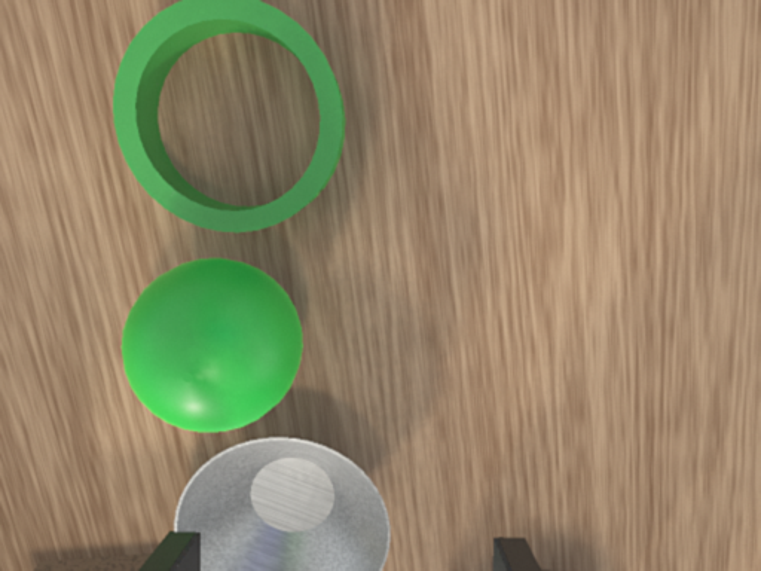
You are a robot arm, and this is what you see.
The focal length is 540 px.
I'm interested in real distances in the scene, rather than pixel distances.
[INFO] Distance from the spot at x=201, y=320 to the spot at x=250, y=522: 6 in
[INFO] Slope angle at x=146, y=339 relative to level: 35°
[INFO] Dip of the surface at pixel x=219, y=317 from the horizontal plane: 37°
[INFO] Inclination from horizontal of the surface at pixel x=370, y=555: 52°
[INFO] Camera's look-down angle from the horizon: 77°
